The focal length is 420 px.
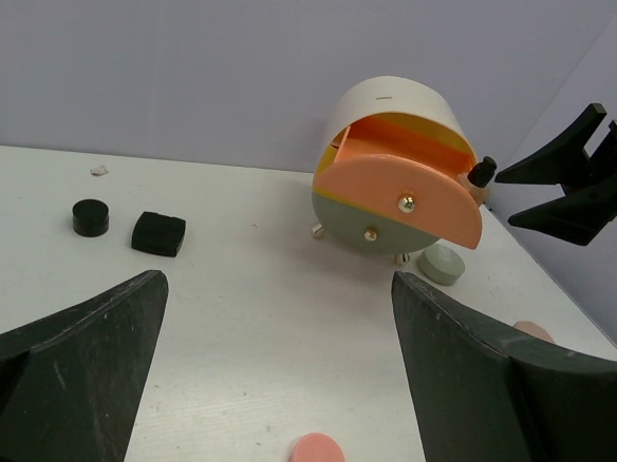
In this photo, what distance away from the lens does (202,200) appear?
2.242 ft

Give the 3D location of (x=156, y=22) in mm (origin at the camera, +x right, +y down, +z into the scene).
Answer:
(-219, -301, 587)

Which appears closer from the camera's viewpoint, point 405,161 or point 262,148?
point 405,161

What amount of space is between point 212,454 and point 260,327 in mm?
165

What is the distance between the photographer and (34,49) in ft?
1.84

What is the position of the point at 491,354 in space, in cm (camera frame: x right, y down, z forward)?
(3.4, 2.3, 7.7)

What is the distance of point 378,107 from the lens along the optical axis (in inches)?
22.57

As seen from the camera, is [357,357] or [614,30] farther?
[614,30]

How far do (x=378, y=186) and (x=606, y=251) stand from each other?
594 mm

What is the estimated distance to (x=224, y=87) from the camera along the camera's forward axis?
68.2 cm

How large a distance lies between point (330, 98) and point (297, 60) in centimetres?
9.8

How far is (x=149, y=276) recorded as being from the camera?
0.445ft

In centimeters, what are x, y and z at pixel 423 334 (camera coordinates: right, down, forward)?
(3.2, 2.9, 11.5)

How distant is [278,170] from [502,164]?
1.854 feet

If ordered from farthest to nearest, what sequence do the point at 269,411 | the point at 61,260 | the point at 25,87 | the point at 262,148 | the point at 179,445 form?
1. the point at 262,148
2. the point at 25,87
3. the point at 61,260
4. the point at 269,411
5. the point at 179,445

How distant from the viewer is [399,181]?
47.8 cm

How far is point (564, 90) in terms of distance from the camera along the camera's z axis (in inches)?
35.41

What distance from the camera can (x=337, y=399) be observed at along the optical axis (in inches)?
19.16

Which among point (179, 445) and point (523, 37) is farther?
point (523, 37)

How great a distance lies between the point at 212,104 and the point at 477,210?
0.46m

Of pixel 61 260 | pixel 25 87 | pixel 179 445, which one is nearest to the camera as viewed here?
pixel 179 445

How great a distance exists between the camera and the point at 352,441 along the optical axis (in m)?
0.45

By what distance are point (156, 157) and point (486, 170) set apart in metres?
0.54
